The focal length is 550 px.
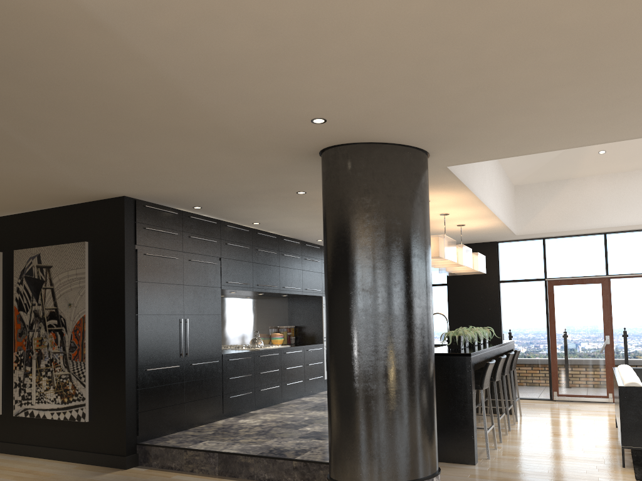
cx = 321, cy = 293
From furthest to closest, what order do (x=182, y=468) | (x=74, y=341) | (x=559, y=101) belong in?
(x=74, y=341)
(x=182, y=468)
(x=559, y=101)

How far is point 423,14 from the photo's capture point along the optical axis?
2.41 metres

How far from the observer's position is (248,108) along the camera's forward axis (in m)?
3.42

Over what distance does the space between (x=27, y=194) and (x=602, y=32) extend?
16.7 feet

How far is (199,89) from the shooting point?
10.3ft

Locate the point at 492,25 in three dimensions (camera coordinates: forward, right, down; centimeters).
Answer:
(252, 78, -122)

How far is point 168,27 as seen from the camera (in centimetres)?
247

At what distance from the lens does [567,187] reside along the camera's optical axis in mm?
8695

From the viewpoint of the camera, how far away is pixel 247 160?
177 inches

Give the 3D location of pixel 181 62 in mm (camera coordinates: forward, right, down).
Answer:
(2796, -705, -1169)

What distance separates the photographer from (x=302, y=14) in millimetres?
2386

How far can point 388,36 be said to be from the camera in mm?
2589

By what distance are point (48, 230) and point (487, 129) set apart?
4736mm

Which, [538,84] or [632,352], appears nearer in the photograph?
[538,84]

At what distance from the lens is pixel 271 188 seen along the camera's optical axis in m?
5.45

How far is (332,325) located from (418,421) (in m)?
0.96

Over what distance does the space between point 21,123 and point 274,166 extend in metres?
1.90

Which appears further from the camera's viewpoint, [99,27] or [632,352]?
[632,352]

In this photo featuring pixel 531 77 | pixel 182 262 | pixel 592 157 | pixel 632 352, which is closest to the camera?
pixel 531 77

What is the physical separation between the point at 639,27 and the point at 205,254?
16.7ft

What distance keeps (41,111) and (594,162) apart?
754 cm

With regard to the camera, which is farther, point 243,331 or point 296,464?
point 243,331

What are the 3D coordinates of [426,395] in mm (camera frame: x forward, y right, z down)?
(4202, 802, 776)
